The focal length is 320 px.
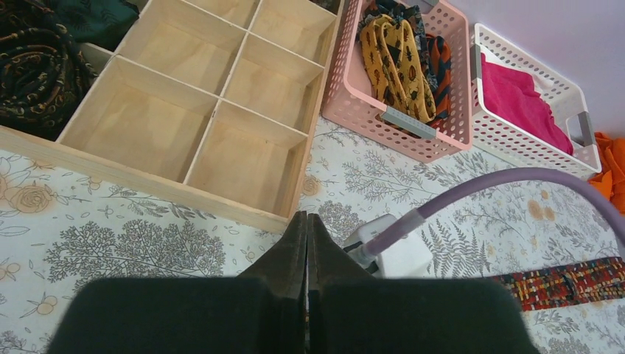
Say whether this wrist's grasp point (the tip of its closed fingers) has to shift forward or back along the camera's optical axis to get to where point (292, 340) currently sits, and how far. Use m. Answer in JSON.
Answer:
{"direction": "back", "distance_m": 0.091}

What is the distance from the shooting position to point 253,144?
1.289 feet

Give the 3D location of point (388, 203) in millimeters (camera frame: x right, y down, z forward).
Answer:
(106, 33, 450)

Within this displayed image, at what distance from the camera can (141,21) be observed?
0.342 metres

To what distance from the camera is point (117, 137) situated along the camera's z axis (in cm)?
33.2

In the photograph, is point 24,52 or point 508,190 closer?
point 24,52

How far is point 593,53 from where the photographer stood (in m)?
0.581

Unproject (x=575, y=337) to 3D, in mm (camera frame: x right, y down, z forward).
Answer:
(426, 255, 511)

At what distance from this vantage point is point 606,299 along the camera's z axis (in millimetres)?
572

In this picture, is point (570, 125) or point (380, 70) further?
point (570, 125)

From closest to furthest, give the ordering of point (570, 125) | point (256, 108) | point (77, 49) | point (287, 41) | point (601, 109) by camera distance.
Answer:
point (77, 49), point (256, 108), point (287, 41), point (570, 125), point (601, 109)

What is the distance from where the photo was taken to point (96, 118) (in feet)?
1.053

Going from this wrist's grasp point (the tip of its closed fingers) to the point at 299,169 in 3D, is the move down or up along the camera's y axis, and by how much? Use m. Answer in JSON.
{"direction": "up", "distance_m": 0.031}

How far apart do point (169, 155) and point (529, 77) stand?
26.62 inches

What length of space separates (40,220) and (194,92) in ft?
0.613

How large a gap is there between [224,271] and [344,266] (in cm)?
27.6

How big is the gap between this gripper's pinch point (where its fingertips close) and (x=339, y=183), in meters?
0.282

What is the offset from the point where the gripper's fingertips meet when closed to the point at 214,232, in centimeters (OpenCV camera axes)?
(-10.5, 3.8, 19.3)

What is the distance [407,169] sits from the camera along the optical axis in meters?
0.487

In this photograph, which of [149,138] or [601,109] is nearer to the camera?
[149,138]

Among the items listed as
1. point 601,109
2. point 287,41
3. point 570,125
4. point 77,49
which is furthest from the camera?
point 601,109

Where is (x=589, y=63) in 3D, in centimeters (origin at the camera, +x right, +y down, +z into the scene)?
(52.6, -22.5, 60.0)

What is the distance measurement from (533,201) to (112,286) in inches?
27.78

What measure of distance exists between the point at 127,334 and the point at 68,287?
0.327m

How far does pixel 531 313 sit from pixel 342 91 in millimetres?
452

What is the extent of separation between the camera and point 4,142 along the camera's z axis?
0.908 feet

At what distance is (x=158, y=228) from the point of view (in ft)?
1.054
